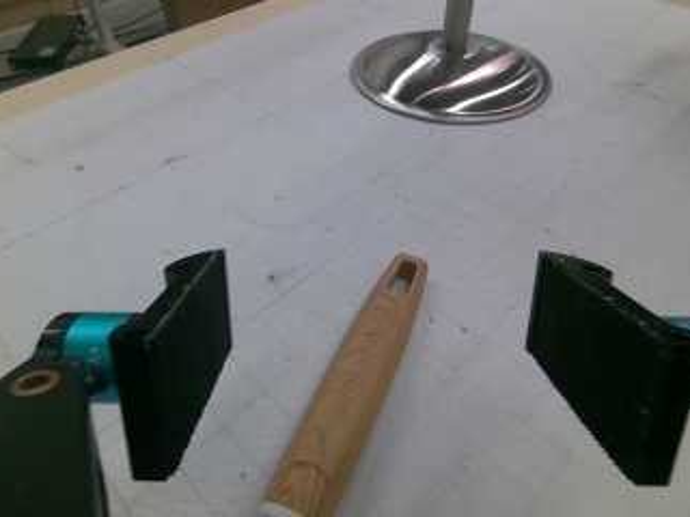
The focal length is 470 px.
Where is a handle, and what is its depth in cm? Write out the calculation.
Pixel: (352, 378)
Edge pixels: (323, 378), (383, 404)
Size in pixels = sqrt((383 - 323)^2 + (404 - 378)^2) = 65 px
Actual size: about 2.3 cm
Distance from the camera = focal length * actual size / size in pixels = 470 * 2.3 / 65 = 16.6 cm
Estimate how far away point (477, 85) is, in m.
0.331
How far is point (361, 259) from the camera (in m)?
0.228
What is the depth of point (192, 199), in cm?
26.1
